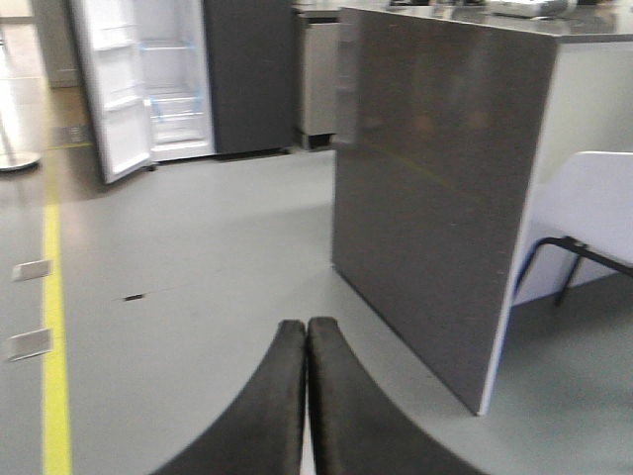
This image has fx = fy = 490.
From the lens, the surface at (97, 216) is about 86.9 inches away.
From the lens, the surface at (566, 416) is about 49.0 inches away.
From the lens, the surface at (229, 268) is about 72.1 inches away.
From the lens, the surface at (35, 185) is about 99.0 inches away.
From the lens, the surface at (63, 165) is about 109.2 inches away.
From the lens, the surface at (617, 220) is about 40.7 inches away.
